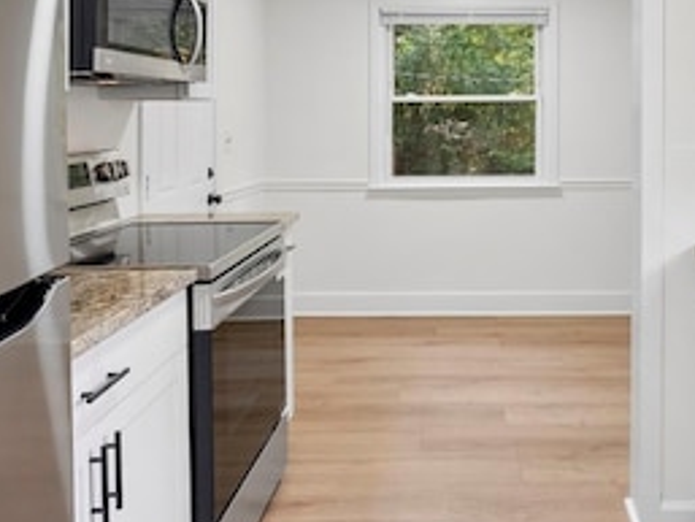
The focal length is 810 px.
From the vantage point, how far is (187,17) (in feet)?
7.99

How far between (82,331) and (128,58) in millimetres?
801

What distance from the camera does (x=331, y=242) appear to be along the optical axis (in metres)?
5.52

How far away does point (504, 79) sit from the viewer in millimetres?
5301

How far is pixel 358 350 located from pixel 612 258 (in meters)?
1.84

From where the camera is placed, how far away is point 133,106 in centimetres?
304

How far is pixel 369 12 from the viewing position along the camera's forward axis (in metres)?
5.24

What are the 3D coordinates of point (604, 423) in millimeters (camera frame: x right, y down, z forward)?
(1129, 692, 3538)

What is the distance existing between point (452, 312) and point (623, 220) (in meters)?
1.30

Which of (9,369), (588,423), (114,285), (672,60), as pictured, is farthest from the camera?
(588,423)

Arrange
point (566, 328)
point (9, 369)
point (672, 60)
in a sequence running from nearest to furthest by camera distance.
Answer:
point (9, 369)
point (672, 60)
point (566, 328)

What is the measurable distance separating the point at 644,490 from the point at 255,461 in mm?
1236

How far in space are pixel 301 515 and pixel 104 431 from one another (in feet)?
4.38

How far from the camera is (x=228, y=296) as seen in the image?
2.29 metres

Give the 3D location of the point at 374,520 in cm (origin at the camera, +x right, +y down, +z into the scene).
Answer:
(11, 83, 283)

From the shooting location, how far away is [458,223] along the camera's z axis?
5418 millimetres

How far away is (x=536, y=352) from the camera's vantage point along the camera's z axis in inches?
182

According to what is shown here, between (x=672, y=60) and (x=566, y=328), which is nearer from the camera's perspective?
(x=672, y=60)

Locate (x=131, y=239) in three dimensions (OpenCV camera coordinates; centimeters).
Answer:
(-66, -8, 265)

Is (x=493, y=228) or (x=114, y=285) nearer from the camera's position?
(x=114, y=285)

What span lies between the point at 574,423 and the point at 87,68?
2559 millimetres

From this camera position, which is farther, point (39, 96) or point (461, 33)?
point (461, 33)

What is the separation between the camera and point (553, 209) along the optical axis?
5319mm
